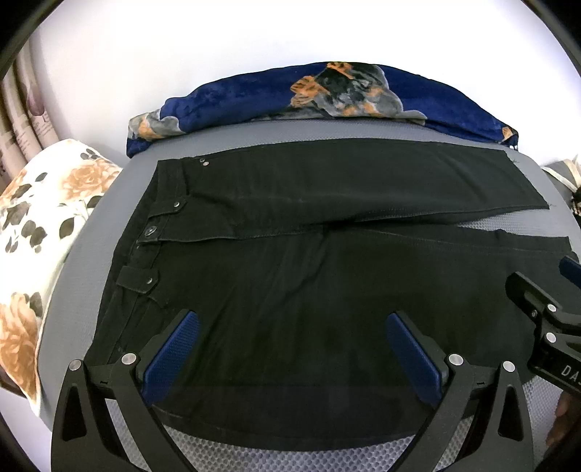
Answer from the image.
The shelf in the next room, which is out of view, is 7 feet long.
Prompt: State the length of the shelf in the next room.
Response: The shelf in the next room is 7 feet long.

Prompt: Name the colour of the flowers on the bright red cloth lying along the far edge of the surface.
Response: The cloth is navy blue; its flowers are orange and grey.

Prompt: Give me the depth of the black pants seen at column 291, row 276.
Response: About 196 mm.

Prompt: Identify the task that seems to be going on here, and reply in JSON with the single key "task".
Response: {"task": "folding or arranging a garment"}

Prompt: Tell me if the spot at pixel column 462, row 238 is nearer to the camera than 100 mm. Reply YES or NO.
Response: NO.

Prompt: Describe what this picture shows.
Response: Two black gripper jaws with blue pads reach over a dark garment spread on a grey surface, with patterned fabrics around it.

